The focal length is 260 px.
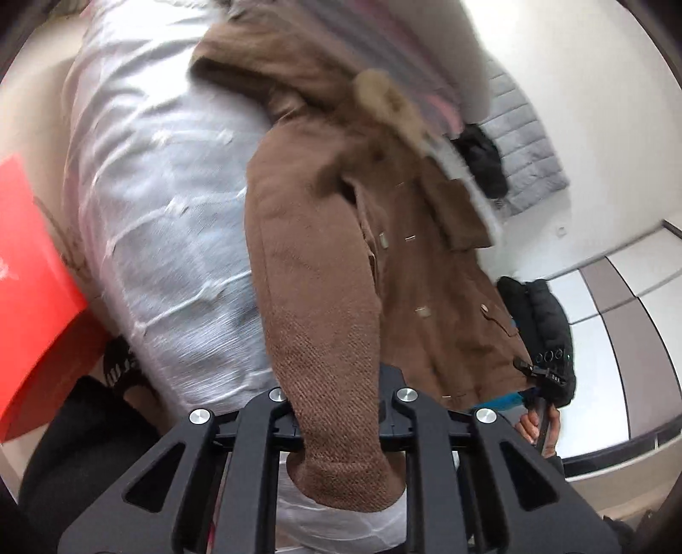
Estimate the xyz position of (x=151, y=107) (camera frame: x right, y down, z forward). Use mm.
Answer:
(-179, -164, 162)

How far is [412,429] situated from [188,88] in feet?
1.142

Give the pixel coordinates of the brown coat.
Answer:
(341, 222)

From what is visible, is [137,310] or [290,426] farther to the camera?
[137,310]

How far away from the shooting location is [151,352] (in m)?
0.156

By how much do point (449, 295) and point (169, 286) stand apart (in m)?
0.393

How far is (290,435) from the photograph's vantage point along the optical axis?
0.069 m

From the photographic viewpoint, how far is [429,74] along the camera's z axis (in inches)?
24.44

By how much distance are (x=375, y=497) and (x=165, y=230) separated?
20.2 cm

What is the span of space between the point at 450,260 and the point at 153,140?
492 mm

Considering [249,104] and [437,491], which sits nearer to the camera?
[437,491]

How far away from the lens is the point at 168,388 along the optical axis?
0.161 metres

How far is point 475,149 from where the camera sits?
1.202 metres

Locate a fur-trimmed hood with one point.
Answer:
[384, 98]

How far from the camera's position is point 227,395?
0.160 metres

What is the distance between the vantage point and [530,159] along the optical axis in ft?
4.803

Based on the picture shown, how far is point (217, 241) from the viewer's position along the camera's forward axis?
189mm

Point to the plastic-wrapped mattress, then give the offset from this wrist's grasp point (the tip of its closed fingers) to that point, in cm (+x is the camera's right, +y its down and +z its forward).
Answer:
(171,213), offset (-12.8, -8.4, 3.6)

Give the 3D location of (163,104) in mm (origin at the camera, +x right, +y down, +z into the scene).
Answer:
(-174, -172, 172)

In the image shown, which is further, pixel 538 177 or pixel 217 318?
pixel 538 177

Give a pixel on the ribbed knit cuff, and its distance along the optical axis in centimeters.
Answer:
(341, 448), 6.6 centimeters
